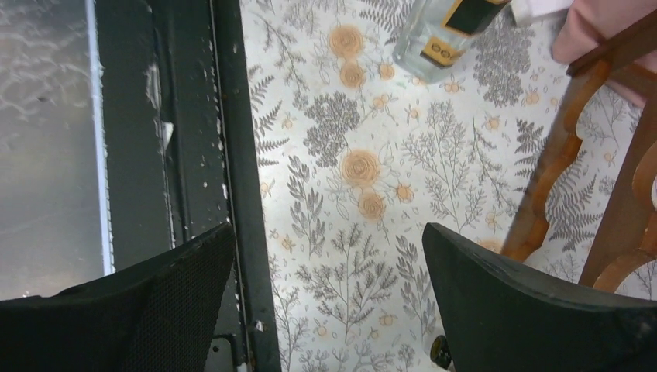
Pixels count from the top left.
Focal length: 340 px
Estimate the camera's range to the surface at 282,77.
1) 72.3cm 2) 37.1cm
2
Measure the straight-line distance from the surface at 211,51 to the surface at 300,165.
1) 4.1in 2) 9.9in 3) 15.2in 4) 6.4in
4
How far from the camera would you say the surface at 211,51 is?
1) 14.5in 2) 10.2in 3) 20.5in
1
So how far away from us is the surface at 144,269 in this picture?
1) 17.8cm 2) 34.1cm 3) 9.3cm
3
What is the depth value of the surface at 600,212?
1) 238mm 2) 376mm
2
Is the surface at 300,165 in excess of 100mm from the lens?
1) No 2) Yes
2
